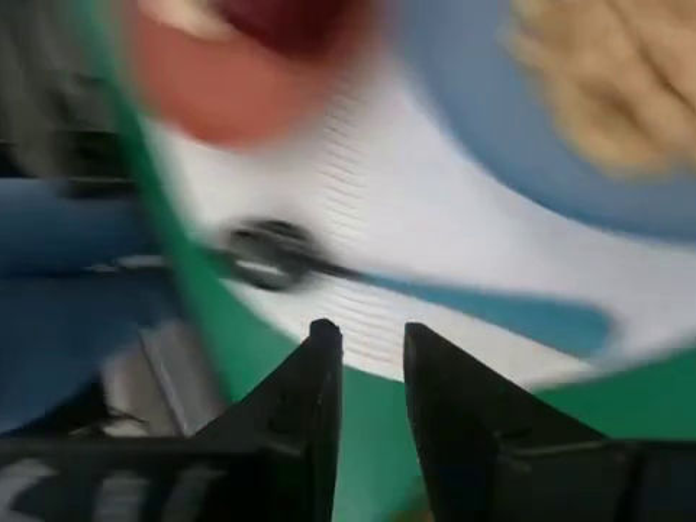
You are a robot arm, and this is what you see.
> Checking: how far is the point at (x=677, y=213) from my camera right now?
156 millimeters
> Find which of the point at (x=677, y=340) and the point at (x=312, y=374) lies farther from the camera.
The point at (x=677, y=340)
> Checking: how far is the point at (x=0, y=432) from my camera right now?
671 millimeters
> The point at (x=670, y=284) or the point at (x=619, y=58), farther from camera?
The point at (x=670, y=284)
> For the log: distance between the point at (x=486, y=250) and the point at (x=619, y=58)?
81 millimeters
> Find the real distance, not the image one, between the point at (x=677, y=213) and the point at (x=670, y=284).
24 millimeters
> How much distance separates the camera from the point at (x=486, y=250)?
195 millimeters
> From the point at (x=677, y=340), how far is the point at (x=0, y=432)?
848 millimeters
